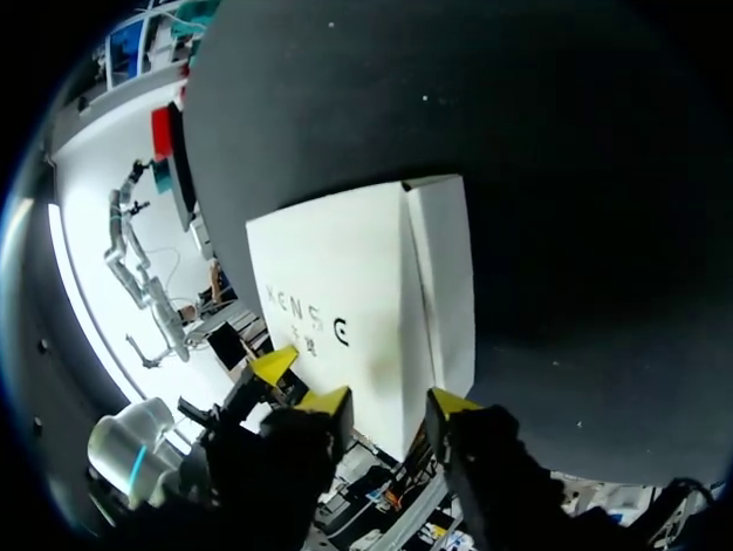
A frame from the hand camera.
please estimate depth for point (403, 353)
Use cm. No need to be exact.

10 centimeters

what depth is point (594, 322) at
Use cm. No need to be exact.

8 centimeters

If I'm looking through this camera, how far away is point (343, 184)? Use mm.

157 millimeters

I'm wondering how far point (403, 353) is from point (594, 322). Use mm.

95 millimeters

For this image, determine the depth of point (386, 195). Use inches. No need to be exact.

3 inches

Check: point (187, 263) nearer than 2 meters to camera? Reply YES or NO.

NO

